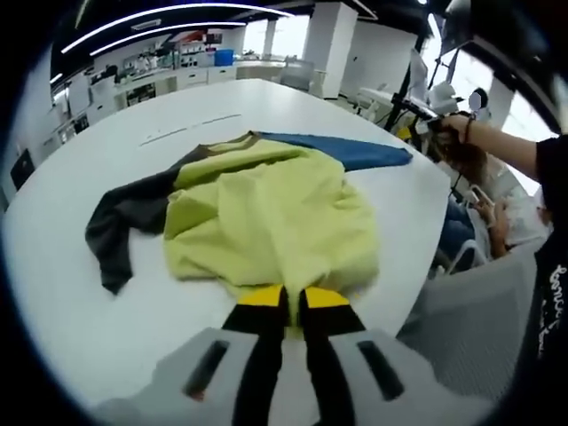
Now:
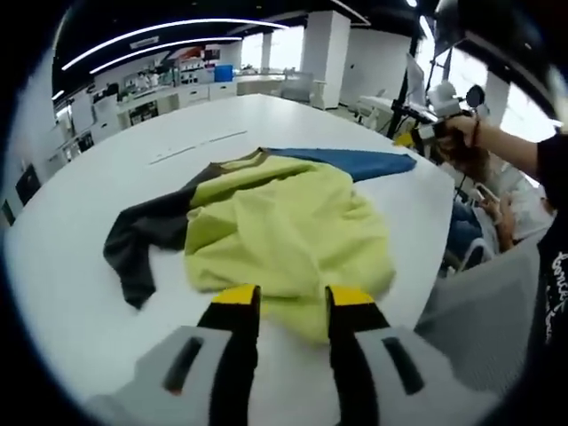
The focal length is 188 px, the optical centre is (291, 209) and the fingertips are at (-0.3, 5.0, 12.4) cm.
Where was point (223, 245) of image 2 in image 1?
[203, 231]
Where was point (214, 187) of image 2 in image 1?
[200, 169]
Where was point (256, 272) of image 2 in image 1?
[235, 260]
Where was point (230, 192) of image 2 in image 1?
[215, 174]
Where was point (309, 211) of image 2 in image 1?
[297, 198]
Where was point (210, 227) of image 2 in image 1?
[190, 211]
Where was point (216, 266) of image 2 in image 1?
[195, 253]
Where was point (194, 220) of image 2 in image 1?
[174, 203]
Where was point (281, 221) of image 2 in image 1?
[264, 208]
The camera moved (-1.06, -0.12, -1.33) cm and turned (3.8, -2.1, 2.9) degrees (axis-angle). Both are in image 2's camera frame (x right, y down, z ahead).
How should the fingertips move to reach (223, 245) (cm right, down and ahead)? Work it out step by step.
In image 1: (203, 231)
Lens distortion: too large to triangulate
Estimated depth ≈ 21.2 cm
Right of the camera ≈ -8.1 cm
Down from the camera ≈ 4.3 cm
Offset = (right, down, depth) − fingertips = (-8.1, 4.3, 21.2) − (-0.3, 5.0, 12.4) = (-7.8, -0.7, 8.8) cm
Is that point where the fingertips would close? no
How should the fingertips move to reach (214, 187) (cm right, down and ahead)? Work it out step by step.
In image 1: (200, 169)
Lens distortion: small
With the camera's turn undone = (200, 169) rotated by (-3.8, 2.1, -2.9) degrees = (208, 187)
Parallax in x = 208 − 214 = -6 px, too small to triangulate
Estimated depth ≈ 27.4 cm
Right of the camera ≈ -12.0 cm
Down from the camera ≈ -3.4 cm
Offset = (right, down, depth) − fingertips = (-12.0, -3.4, 27.4) − (-0.3, 5.0, 12.4) = (-11.7, -8.4, 15.0) cm
Is that point where the fingertips would close? no
